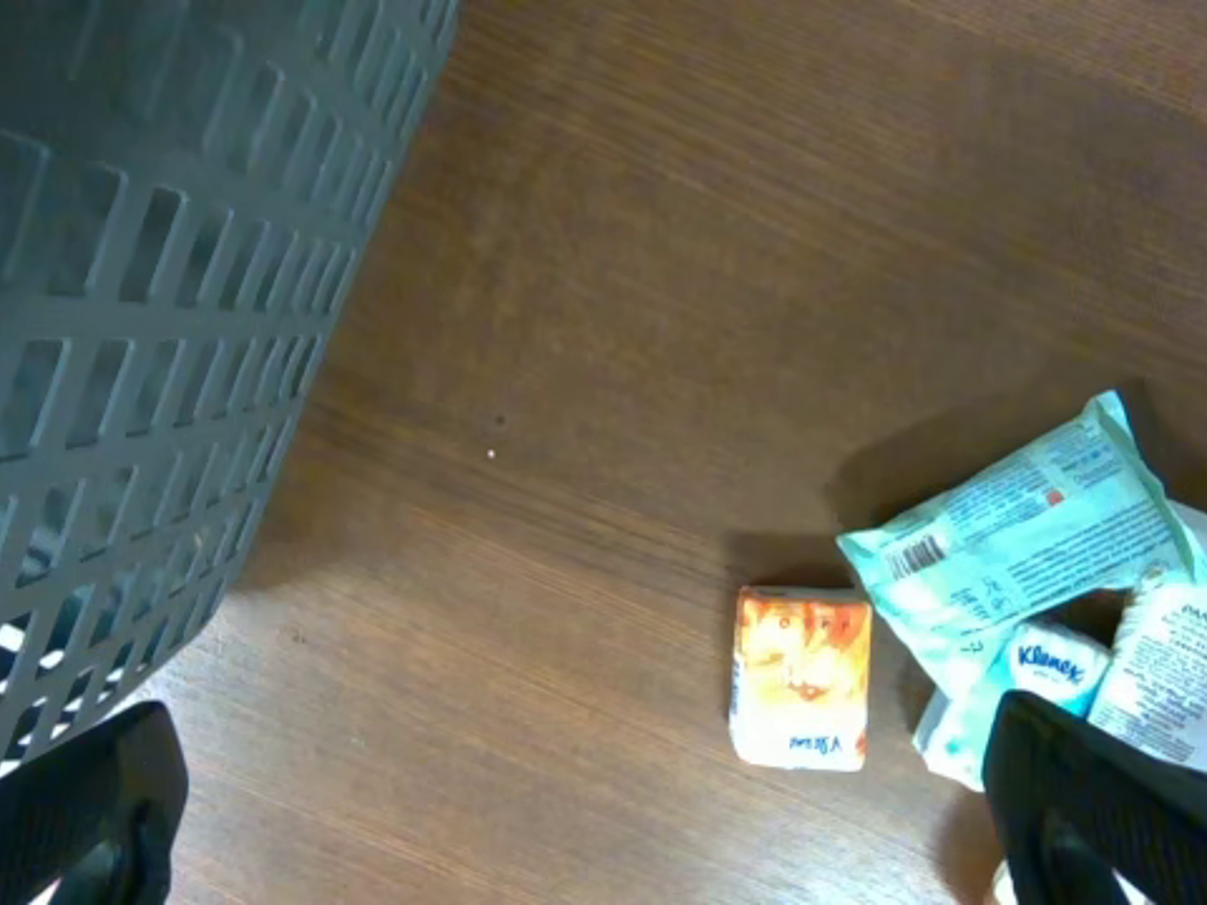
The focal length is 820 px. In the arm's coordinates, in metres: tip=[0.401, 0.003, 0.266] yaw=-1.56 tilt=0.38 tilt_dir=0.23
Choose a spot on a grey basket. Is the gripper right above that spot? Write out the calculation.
Grey basket: at (89, 172)
Spot straight below the gripper: (643, 479)
Gap right in the picture: about -0.105 m
Gap up in the picture: about 0.083 m
Picture right, in the arm's axes = (cos(yaw), sin(yaw)) = (cos(-1.56), sin(-1.56)) = (0.011, -1.000)
Picture up, in the arm's axes = (-sin(yaw), cos(yaw)) = (1.000, 0.011)
Move = gap right * picture right + gap up * picture up = -0.105 * (0.011, -1.000) + 0.083 * (1.000, 0.011) = (0.082, 0.106) m
Target = tip + move = (0.401, 0.003) + (0.082, 0.106) = (0.483, 0.109) m
Distance to move = sqrt(0.082^2 + 0.106^2) = 0.134 m
Lined up (within 0.02 m)? 0.134 >= 0.02, so no
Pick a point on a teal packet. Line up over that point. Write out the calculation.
Teal packet: at (1054, 526)
Spot straight below the gripper: (643, 479)
Gap right in the picture: about 0.162 m
Gap up in the picture: about -0.011 m
Picture right, in the arm's axes = (cos(yaw), sin(yaw)) = (cos(-1.56), sin(-1.56)) = (0.011, -1.000)
Picture up, in the arm's axes = (-sin(yaw), cos(yaw)) = (1.000, 0.011)
Move = gap right * picture right + gap up * picture up = 0.162 * (0.011, -1.000) + (-0.011) * (1.000, 0.011) = (-0.009, -0.162) m
Target = tip + move = (0.401, 0.003) + (-0.009, -0.162) = (0.392, -0.159) m
Distance to move = sqrt((-0.009)^2 + (-0.162)^2) = 0.162 m
Already lined up (within 0.02 m)? 0.162 >= 0.02, so no
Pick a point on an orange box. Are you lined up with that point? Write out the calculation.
Orange box: at (803, 629)
Spot straight below the gripper: (643, 479)
Gap right in the picture: about 0.068 m
Gap up in the picture: about -0.059 m
Picture right, in the arm's axes = (cos(yaw), sin(yaw)) = (cos(-1.56), sin(-1.56)) = (0.011, -1.000)
Picture up, in the arm's axes = (-sin(yaw), cos(yaw)) = (1.000, 0.011)
Move = gap right * picture right + gap up * picture up = 0.068 * (0.011, -1.000) + (-0.059) * (1.000, 0.011) = (-0.058, -0.069) m
Target = tip + move = (0.401, 0.003) + (-0.058, -0.069) = (0.343, -0.066) m
Distance to move = sqrt((-0.058)^2 + (-0.069)^2) = 0.090 m
Lined up (within 0.02 m)? 0.090 >= 0.02, so no
